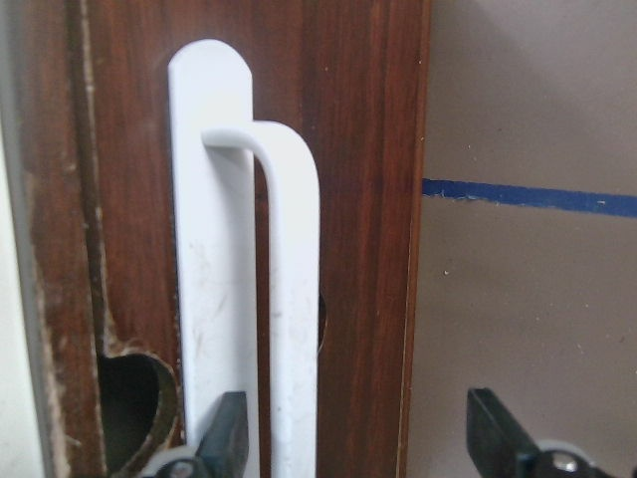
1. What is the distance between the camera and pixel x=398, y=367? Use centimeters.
27.2 cm.
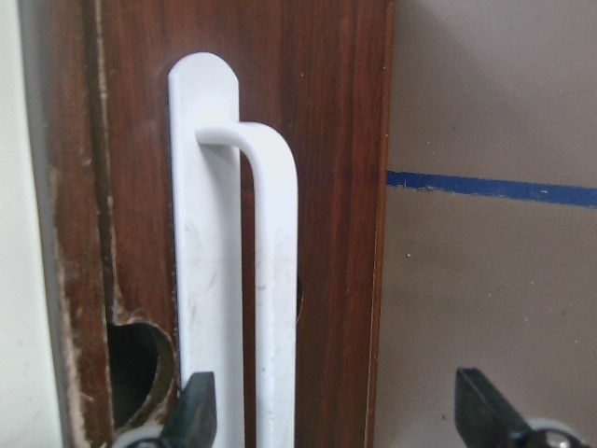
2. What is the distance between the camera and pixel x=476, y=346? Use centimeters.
26.2 cm.
